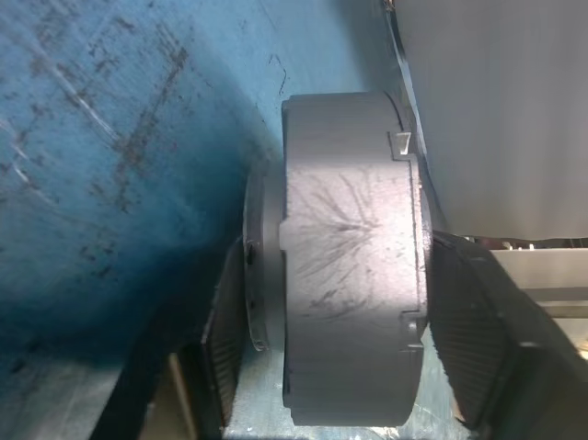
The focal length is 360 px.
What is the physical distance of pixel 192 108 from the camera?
110mm

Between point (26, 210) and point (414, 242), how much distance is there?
75mm

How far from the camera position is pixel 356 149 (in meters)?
0.08

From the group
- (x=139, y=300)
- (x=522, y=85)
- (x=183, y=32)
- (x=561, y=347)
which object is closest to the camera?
(x=561, y=347)

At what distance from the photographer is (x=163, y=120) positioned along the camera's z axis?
0.323ft

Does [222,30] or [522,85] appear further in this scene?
[522,85]

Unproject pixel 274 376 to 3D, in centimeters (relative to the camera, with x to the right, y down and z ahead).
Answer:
(-0.7, 5.5, 12.5)

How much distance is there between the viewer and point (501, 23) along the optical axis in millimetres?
433

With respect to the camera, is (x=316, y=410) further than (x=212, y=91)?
No

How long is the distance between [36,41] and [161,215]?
44mm

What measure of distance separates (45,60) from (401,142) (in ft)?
0.26

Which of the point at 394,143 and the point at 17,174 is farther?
the point at 394,143

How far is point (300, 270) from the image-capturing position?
0.246 feet

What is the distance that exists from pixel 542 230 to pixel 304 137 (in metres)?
0.83

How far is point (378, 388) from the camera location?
0.266 feet

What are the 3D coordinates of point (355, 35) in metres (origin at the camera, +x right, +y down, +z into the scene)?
(0.054, -0.163, 0.316)

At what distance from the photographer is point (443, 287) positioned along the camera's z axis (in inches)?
3.33

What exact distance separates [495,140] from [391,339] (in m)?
0.60

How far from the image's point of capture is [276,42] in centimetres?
17.3

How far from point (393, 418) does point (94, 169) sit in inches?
3.65

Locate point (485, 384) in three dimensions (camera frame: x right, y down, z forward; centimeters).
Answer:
(3.7, 3.2, 6.8)

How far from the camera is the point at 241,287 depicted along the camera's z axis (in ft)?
0.31

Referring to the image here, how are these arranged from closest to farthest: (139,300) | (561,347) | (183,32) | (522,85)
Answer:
(561,347) < (139,300) < (183,32) < (522,85)
